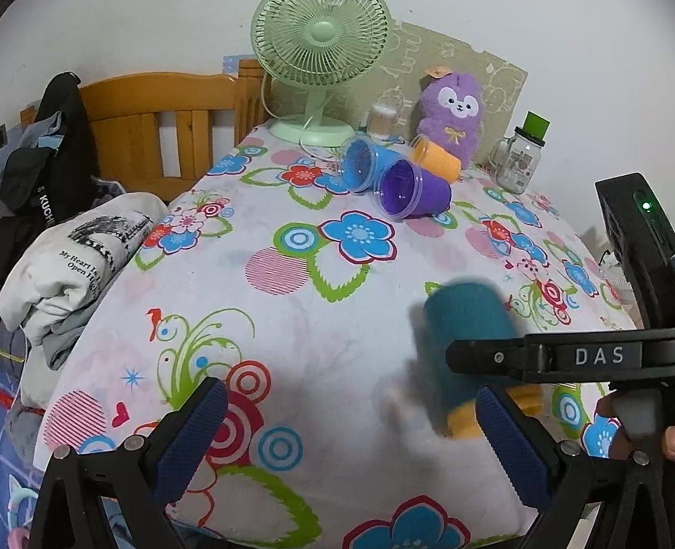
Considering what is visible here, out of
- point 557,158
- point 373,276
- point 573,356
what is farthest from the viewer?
point 557,158

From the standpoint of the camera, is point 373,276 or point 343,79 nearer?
point 373,276

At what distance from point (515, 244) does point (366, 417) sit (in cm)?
34.9

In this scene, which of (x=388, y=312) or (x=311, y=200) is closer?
(x=388, y=312)

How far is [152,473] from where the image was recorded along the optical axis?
0.175 ft

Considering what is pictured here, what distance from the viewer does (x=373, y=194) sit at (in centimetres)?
40.1

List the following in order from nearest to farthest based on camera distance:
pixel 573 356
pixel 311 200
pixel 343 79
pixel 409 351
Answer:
pixel 573 356
pixel 409 351
pixel 311 200
pixel 343 79

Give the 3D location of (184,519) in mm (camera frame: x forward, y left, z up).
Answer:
(107, 88, -133)

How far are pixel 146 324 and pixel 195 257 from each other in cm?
8.3

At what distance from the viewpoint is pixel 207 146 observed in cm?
64.6

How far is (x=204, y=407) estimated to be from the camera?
88mm

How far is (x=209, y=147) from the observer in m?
0.656

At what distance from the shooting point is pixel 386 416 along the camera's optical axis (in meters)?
0.180

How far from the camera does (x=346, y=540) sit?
0.379 ft

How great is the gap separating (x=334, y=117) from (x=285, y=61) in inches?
10.56

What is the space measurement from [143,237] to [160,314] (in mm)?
334

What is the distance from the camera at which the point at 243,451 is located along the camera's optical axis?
5.82 inches

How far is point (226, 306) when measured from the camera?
224 mm

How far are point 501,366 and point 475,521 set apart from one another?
0.111 m

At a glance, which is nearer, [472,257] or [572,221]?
[472,257]

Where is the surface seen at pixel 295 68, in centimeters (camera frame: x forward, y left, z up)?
(38.7, 6.9, 32.5)

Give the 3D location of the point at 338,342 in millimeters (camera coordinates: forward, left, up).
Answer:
(218, -1, -50)

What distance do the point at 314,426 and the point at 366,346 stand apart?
74 millimetres
